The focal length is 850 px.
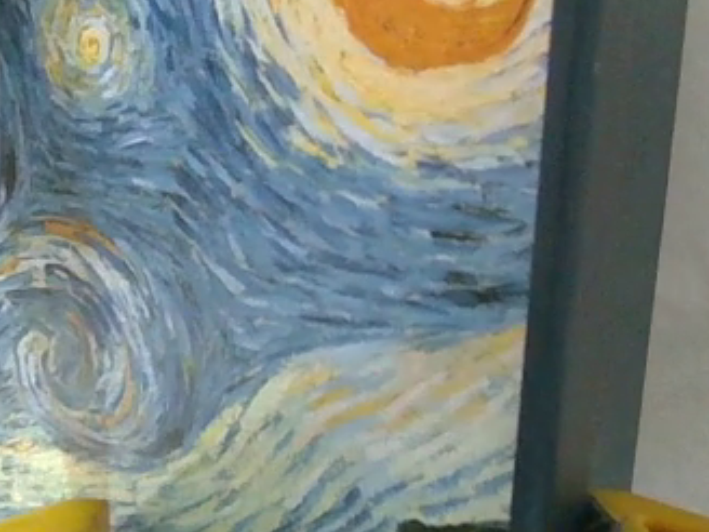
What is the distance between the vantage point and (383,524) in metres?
0.079

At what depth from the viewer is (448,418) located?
0.075 metres

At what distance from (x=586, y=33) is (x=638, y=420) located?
0.273 ft

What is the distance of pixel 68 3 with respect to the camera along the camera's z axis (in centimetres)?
8.5

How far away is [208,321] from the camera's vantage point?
0.084 m

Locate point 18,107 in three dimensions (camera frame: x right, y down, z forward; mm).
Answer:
(-36, -17, 90)

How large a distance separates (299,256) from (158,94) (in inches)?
0.86

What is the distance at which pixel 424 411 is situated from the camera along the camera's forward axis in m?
0.075

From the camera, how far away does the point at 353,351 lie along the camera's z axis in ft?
0.255

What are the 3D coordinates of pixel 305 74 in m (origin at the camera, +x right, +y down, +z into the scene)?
(-0.004, -0.017, 0.076)

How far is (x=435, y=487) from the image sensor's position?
76 millimetres

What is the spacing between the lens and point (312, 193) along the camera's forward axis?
0.077m

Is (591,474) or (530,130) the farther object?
(591,474)

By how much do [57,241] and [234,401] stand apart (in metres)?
0.027

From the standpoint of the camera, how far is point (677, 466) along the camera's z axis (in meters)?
0.138

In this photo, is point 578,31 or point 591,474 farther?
point 591,474

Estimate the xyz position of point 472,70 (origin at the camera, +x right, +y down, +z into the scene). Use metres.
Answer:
(0.010, -0.016, 0.070)

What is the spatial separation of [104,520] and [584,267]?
0.053 metres

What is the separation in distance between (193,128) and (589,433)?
0.050 m

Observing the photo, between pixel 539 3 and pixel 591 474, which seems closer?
pixel 539 3
